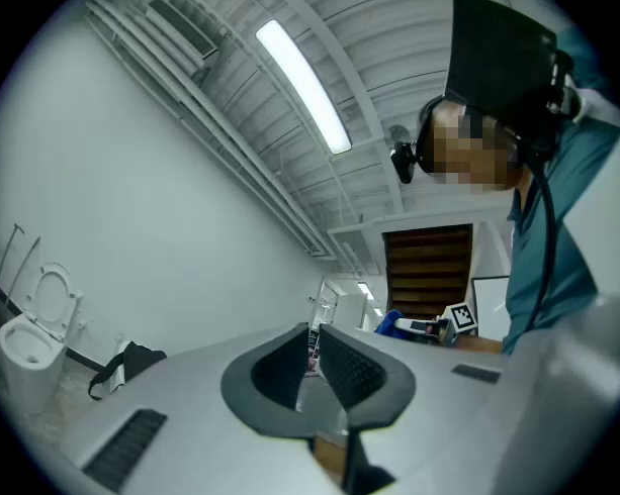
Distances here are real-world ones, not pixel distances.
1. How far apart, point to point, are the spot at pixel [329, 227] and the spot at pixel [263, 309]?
1.72 meters
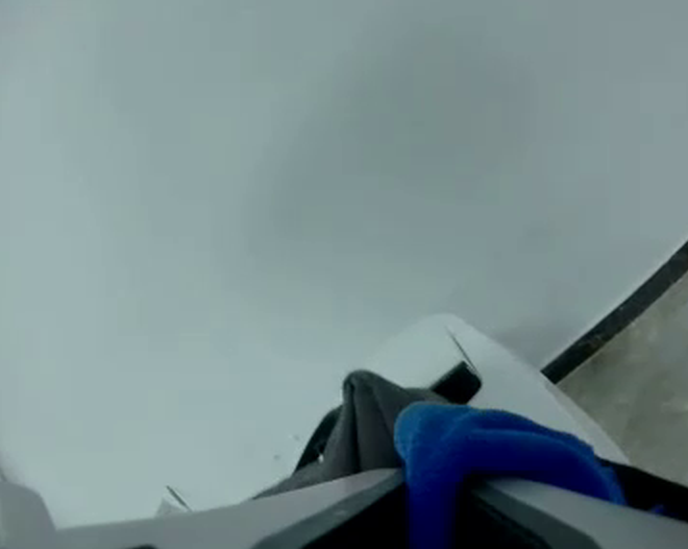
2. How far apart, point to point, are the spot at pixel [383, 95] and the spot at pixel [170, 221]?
0.49 meters
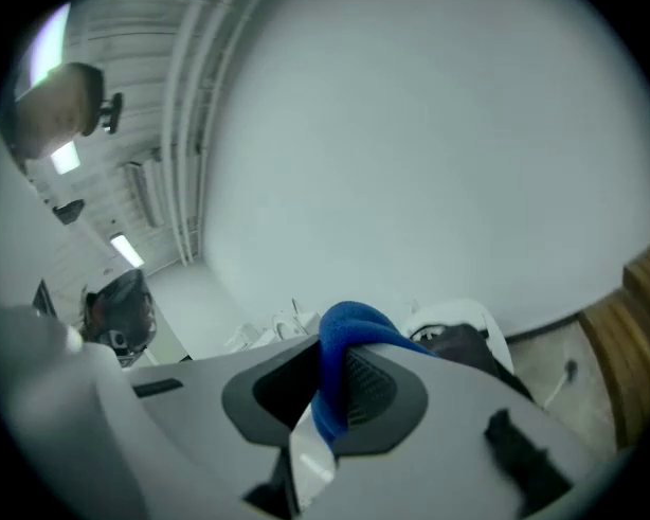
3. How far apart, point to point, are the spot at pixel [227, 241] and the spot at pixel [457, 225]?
2.43 meters
